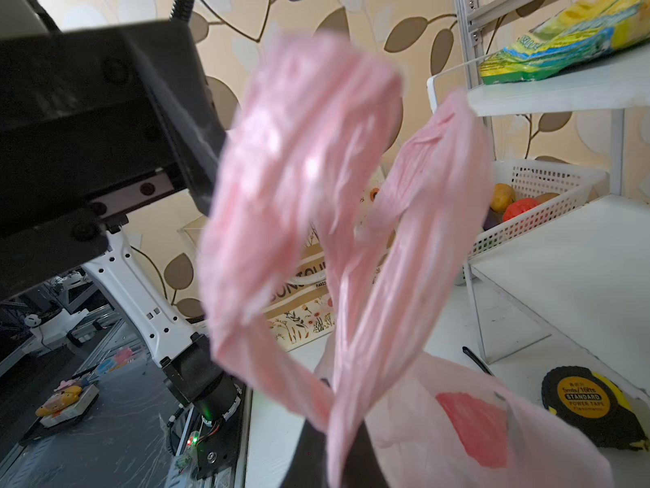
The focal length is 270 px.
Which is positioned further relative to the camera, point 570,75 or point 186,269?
point 186,269

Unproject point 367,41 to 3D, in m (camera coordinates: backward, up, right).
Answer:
(-0.613, 0.436, 0.099)

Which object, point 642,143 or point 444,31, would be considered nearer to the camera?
point 642,143

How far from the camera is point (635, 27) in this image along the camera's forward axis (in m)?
0.134

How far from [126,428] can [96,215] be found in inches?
25.25

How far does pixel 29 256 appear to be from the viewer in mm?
100

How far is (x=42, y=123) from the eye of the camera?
0.094m

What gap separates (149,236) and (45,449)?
0.451 metres

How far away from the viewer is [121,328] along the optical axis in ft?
3.231

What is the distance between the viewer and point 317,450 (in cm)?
6.5

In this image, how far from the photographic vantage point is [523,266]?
282mm

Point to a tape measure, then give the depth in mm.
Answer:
[593,405], 271 mm

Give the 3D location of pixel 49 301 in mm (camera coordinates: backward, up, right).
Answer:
(-1093, -205, -1057)

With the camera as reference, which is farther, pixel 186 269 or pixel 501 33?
pixel 186 269

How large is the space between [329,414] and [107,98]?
0.394 feet

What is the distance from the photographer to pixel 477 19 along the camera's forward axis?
22.99 inches

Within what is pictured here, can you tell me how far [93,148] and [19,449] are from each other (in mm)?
894

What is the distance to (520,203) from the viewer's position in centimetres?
51.2
